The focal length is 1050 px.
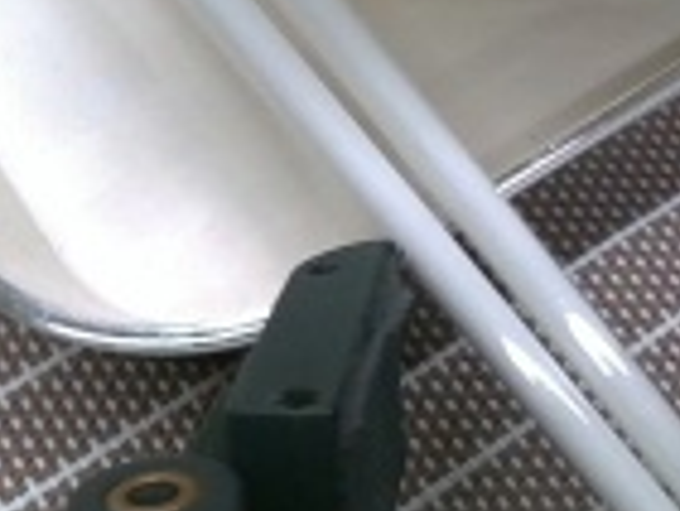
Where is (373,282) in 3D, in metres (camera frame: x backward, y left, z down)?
(-0.092, -0.003, 0.002)

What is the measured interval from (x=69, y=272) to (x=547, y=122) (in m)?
0.060

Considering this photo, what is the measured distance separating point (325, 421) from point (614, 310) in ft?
0.196

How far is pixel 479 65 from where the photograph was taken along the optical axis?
13.7 cm

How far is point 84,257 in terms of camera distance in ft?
0.425

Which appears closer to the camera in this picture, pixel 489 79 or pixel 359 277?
pixel 359 277

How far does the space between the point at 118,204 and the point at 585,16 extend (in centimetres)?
6.5

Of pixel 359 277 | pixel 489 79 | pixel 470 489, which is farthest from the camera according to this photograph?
pixel 489 79

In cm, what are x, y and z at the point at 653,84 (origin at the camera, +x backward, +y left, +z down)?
(-11.4, -3.5, -1.9)

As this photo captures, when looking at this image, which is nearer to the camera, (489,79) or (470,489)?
(470,489)

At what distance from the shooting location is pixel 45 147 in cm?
13.7

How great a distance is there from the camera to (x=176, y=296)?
0.127 meters

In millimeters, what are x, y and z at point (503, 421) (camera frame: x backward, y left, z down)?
(-118, -19, 19)

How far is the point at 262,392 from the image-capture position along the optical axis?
77mm

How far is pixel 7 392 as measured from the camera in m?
0.126

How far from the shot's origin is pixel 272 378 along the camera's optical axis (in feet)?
0.260

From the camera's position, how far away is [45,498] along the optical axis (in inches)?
4.72

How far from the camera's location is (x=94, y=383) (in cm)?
12.5

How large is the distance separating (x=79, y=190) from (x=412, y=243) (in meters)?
0.053

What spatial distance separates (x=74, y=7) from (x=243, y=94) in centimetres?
2.7

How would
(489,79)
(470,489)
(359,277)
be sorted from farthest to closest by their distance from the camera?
(489,79) → (470,489) → (359,277)

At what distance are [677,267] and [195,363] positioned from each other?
0.059 metres
